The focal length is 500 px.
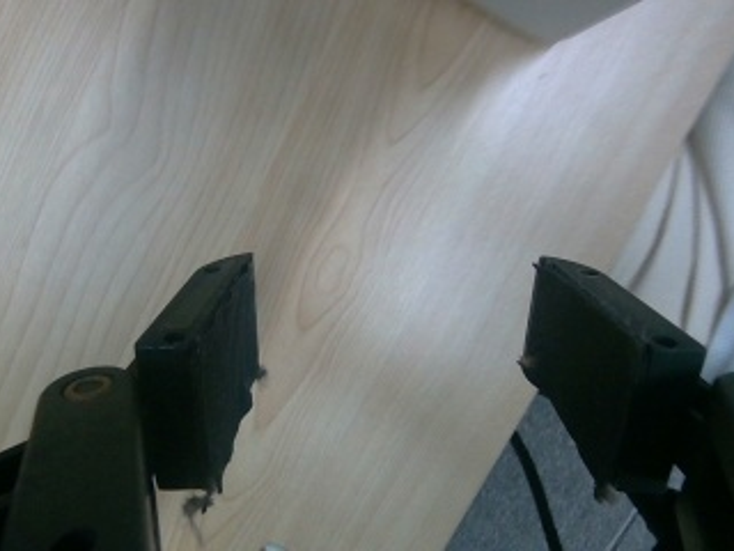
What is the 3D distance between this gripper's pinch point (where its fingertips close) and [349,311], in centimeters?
13.1

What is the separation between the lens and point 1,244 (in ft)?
0.734

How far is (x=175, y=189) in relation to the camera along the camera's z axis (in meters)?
0.227

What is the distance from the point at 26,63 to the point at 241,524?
9.58 inches

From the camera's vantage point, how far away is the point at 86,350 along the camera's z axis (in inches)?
9.27

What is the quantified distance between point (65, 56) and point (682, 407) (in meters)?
0.255

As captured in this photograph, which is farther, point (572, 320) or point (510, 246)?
point (510, 246)

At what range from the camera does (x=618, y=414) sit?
7.6 cm

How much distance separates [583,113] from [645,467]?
0.670 feet

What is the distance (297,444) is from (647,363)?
0.210 metres

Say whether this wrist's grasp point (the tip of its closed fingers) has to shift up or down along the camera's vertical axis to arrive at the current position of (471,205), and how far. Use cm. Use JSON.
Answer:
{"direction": "up", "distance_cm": 4.1}

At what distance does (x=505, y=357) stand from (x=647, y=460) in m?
0.183

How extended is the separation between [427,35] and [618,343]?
192 mm

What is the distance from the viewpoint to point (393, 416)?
0.255 m

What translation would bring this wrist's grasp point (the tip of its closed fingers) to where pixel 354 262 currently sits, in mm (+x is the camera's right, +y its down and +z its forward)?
(-12, -14, 127)

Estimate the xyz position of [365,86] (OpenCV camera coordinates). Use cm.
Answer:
(-0.1, -8.7, 22.8)

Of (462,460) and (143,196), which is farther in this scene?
(462,460)

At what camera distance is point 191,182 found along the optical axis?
22.8 centimetres

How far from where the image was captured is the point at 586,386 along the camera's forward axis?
0.278 ft

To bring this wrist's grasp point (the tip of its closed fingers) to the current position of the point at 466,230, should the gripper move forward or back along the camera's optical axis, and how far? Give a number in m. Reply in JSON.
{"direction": "forward", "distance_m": 0.129}

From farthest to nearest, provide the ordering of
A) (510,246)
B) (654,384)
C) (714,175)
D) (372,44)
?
(714,175), (510,246), (372,44), (654,384)

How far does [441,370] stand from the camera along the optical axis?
25.4 cm

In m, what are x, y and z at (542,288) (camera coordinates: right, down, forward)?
(0.035, 0.002, 0.100)

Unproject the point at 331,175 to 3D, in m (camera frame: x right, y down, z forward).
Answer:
(-0.017, -0.047, 0.233)

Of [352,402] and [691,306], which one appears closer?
[352,402]

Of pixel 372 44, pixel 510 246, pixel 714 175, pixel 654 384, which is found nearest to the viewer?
pixel 654 384

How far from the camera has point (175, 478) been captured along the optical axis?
74 millimetres
